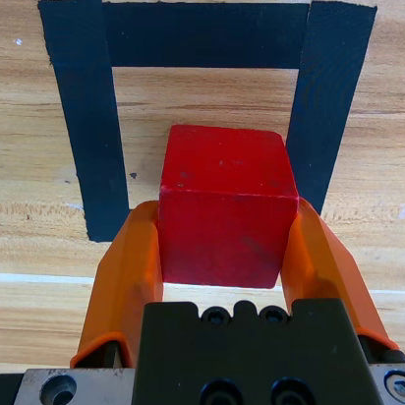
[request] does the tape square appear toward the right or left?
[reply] left
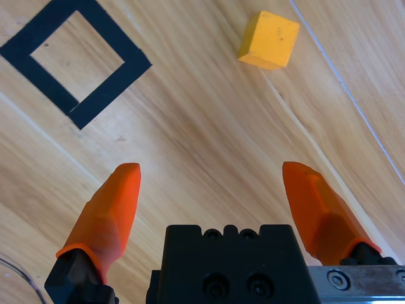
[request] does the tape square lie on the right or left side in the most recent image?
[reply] left
